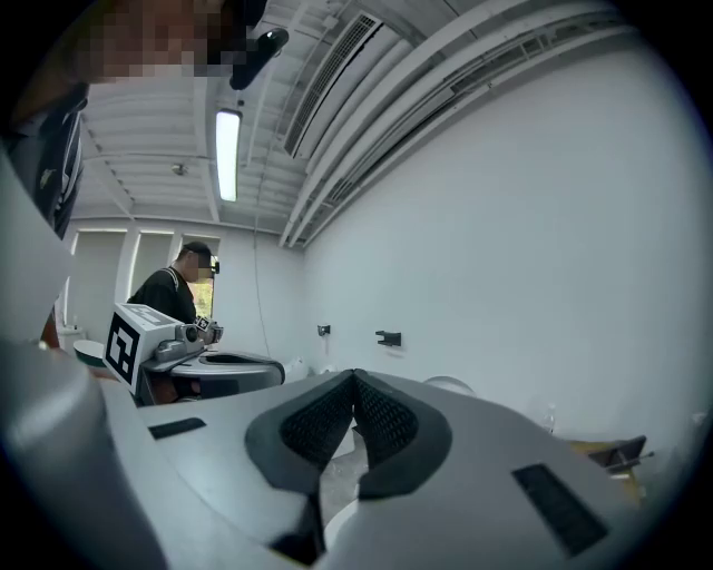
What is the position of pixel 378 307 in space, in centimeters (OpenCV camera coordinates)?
(16.4, 16.1, 130.5)

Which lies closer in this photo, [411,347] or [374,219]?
[411,347]

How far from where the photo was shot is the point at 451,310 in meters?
0.823

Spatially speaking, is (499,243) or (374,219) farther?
(374,219)

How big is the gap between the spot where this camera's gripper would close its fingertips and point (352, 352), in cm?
154.4

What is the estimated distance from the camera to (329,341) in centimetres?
195.4

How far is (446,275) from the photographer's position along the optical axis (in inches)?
34.04

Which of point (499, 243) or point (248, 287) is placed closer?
point (499, 243)

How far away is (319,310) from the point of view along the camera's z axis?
2.246 metres

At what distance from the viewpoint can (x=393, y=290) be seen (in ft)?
3.888

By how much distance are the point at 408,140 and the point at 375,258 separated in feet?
3.216

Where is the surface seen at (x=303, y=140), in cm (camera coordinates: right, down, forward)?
(-44.9, -123.0, 111.4)

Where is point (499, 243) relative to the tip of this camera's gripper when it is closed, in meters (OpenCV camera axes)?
(0.668, -0.258, 0.527)

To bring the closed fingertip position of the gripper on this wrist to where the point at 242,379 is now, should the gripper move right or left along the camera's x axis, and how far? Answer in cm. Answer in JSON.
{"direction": "left", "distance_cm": 9.5}

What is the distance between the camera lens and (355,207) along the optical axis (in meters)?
1.675

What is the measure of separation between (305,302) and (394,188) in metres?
2.145

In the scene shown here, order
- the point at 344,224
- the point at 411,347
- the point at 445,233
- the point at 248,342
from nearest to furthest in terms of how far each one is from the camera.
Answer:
1. the point at 445,233
2. the point at 411,347
3. the point at 344,224
4. the point at 248,342

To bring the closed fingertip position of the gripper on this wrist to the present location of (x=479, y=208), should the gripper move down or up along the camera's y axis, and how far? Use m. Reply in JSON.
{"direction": "up", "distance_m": 0.459}

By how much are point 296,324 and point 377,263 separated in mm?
1970

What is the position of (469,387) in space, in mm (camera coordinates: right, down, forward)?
(420, 377, 507)

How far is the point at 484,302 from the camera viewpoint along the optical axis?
686mm

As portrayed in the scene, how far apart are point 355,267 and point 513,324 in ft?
4.209

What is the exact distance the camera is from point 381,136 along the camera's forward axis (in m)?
1.061

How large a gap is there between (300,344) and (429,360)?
230.0cm

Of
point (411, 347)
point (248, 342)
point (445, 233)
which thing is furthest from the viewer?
point (248, 342)

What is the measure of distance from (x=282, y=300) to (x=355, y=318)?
65.77 inches

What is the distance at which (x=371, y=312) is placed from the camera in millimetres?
1363
